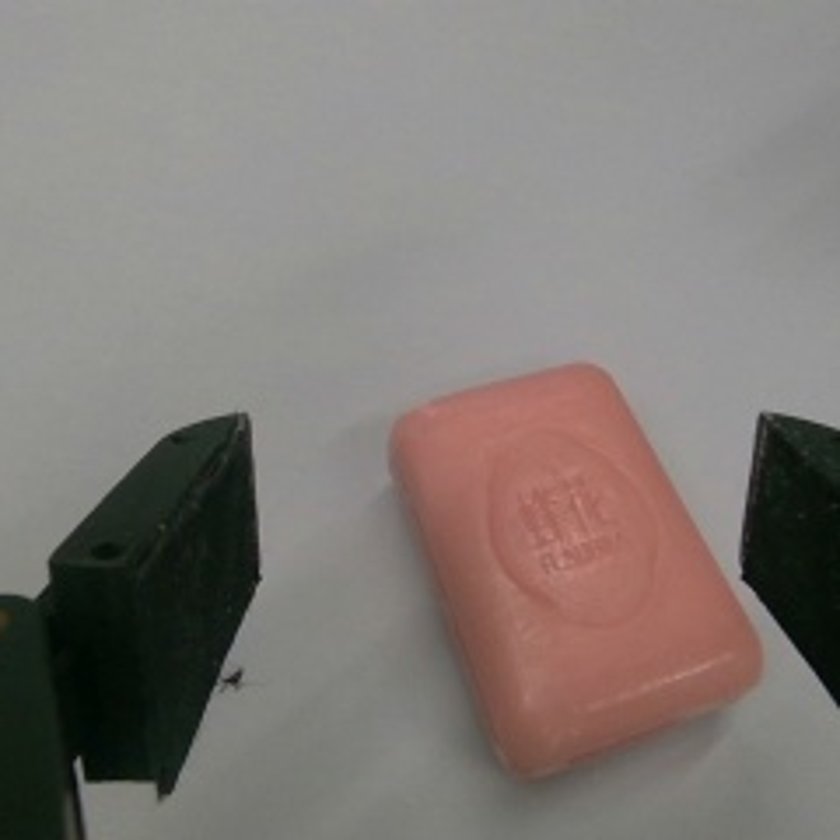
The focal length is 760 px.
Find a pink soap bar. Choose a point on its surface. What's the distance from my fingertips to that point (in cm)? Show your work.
Where the fingertips would meet: pixel (485, 470), depth ≈ 11.4 cm
Pink soap bar: pixel (603, 631), depth ≈ 13.9 cm
Ahead = object depth − fingertip depth = 13.9 − 11.4 = 2.5 cm
Right of the fingertips ≈ 2.4 cm
Down from the fingertips ≈ 3.1 cm
Distance = √(ahead² + right² + down²) = √(2.5² + 2.4² + 3.1²) = 4.6 cm
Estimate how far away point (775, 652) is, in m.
0.165
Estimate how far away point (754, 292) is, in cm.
22.0
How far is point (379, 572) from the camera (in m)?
0.173
